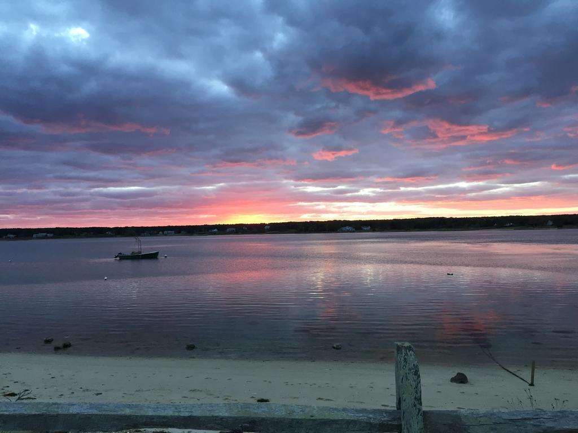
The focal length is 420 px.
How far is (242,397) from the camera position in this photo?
1134 cm

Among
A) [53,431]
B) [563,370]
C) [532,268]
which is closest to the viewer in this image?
[53,431]

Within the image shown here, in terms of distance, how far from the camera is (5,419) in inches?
175

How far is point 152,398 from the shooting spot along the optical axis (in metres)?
11.4

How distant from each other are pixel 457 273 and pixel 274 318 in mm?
31169

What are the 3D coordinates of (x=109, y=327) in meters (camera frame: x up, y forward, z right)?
(-6.10, 23.03, -9.84)

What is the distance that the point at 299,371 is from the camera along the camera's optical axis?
1413cm

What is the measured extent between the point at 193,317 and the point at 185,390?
13.7 meters

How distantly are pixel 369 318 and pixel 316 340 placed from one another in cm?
566

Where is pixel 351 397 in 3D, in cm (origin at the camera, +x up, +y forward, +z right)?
(-488, 1132, 169)

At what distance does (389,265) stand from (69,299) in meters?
41.4

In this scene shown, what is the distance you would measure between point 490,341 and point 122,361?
50.2 feet

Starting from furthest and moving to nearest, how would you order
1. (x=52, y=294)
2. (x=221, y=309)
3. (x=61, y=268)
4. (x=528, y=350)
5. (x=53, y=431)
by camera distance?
(x=61, y=268) → (x=52, y=294) → (x=221, y=309) → (x=528, y=350) → (x=53, y=431)

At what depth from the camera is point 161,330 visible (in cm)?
2194

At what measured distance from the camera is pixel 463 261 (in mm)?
65000

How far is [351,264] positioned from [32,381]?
5640 cm

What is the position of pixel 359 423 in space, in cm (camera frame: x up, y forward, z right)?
(-215, 436, 73)

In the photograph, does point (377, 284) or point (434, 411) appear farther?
point (377, 284)

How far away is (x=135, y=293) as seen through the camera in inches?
1486

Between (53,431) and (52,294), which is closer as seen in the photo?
(53,431)

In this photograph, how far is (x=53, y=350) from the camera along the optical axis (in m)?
18.1

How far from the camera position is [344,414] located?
14.4 feet

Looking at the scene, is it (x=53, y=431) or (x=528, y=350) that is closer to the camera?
(x=53, y=431)
